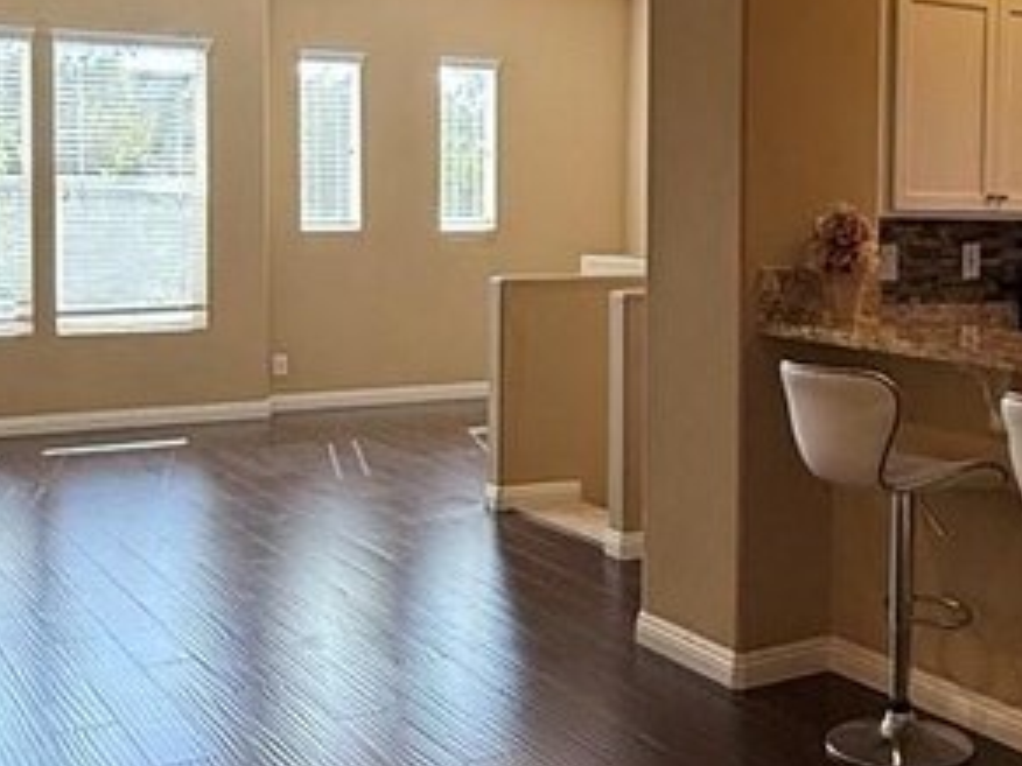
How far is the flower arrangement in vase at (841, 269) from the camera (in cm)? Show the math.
Opposite edges: (845, 206), (845, 319)
Physical size ≈ 33.4 cm
Apparent size = 319 - 206 = 113 px
Focal length ≈ 1480 px
Depth = focal length · physical size / apparent size = 1480 · 33.4 / 113 = 437.5 cm
